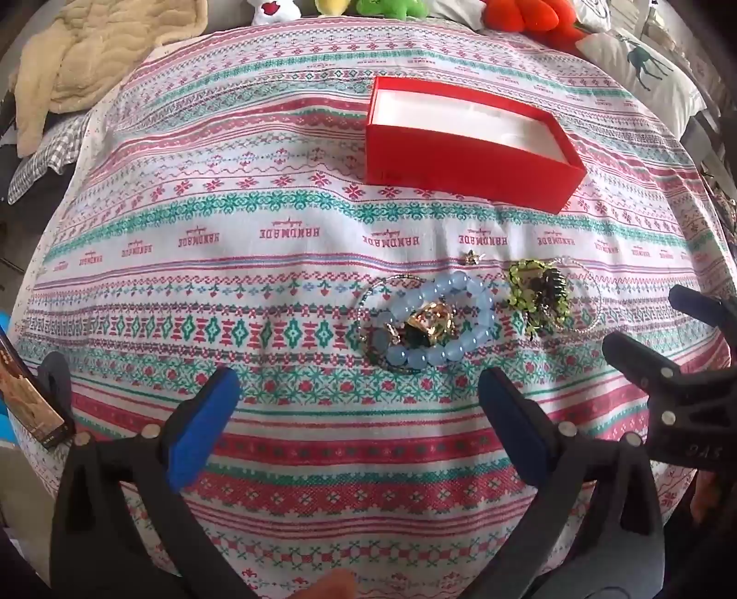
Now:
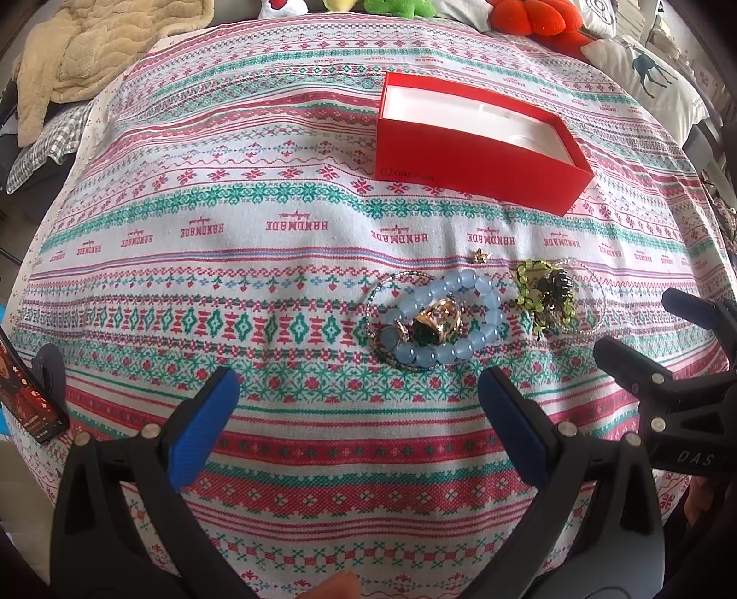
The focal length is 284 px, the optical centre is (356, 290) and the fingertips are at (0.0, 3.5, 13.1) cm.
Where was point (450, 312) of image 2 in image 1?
[442, 314]
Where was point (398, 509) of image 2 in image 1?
[391, 508]
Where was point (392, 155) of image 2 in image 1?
[383, 159]
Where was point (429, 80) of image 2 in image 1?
[420, 82]
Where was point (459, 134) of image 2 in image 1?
[448, 136]
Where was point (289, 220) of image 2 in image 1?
[282, 227]
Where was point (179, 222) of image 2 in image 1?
[176, 232]
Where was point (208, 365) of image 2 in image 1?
[206, 370]
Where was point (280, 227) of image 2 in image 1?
[274, 235]
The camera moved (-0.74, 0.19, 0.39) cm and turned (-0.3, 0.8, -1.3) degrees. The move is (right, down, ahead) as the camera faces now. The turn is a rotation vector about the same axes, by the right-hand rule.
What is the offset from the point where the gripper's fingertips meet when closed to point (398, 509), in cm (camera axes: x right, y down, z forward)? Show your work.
Same point in image 1: (391, 508)
Lens distortion: too large to triangulate
Estimated depth ~ 11.3 cm
Right of the camera ~ 2.2 cm
Down from the camera ~ 11.3 cm
From the fingertips = (right, down, depth) - fingertips = (2.2, 11.3, 11.3) - (0.0, 3.5, 13.1) = (2.2, 7.8, -1.8) cm
Between the fingers? no
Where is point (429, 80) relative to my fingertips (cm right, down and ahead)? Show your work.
Same point in image 1: (420, 82)
Lens distortion: too large to triangulate
Estimated depth ~ 19.6 cm
Right of the camera ~ 6.5 cm
Down from the camera ~ -18.7 cm
From the fingertips = (right, down, depth) - fingertips = (6.5, -18.7, 19.6) - (0.0, 3.5, 13.1) = (6.5, -22.2, 6.5) cm
Between the fingers? no
